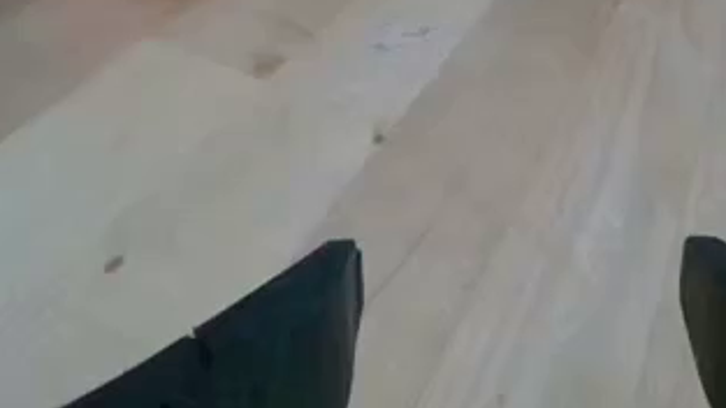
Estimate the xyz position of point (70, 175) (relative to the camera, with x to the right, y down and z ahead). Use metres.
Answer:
(-0.081, -0.009, 0.219)

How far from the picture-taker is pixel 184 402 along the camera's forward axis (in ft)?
0.216

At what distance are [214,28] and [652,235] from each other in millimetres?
165

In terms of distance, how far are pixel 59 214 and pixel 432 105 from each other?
0.383 ft

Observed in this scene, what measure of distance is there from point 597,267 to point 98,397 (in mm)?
164

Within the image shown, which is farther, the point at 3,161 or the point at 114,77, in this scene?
the point at 114,77

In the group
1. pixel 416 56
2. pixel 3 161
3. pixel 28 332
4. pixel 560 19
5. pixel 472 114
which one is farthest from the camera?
pixel 560 19

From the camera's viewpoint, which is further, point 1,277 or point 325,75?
point 325,75

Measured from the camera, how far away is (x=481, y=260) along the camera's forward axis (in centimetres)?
20.6

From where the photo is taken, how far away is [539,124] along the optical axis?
0.811 ft

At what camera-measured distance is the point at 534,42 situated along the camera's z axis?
0.279 m

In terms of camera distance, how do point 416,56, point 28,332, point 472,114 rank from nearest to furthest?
point 28,332, point 472,114, point 416,56

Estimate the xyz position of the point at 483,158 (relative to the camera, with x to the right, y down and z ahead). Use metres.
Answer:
(0.038, -0.014, 0.234)

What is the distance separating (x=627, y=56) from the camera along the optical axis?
10.93 inches

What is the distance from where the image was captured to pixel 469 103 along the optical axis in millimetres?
251

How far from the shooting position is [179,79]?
250 millimetres

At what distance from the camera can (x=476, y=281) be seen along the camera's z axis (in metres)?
0.201

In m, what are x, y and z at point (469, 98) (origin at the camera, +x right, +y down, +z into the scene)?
(0.037, -0.036, 0.253)

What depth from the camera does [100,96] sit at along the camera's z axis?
242 millimetres

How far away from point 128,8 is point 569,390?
200 millimetres

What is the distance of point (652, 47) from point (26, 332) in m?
0.233

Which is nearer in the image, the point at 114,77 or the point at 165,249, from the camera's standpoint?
the point at 165,249

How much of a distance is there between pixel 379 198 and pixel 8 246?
97 millimetres
